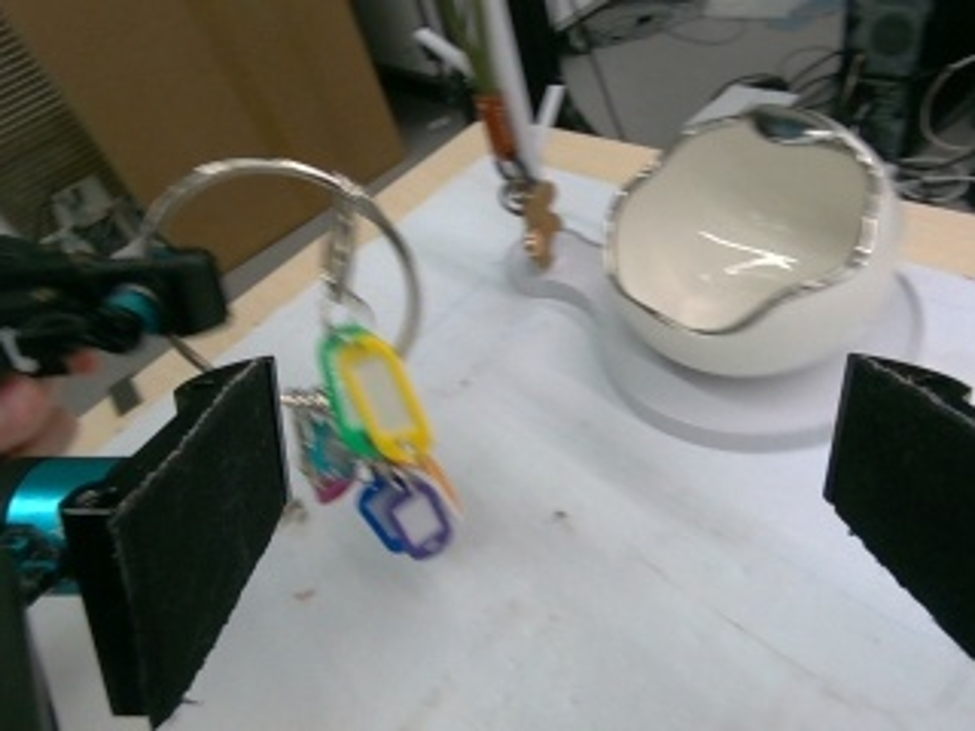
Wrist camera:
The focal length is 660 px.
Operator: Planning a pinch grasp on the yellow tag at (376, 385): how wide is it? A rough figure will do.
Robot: 20 mm.
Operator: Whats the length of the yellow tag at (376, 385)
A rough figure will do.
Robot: 50 mm.
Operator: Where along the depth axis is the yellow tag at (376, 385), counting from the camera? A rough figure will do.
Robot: 241 mm.
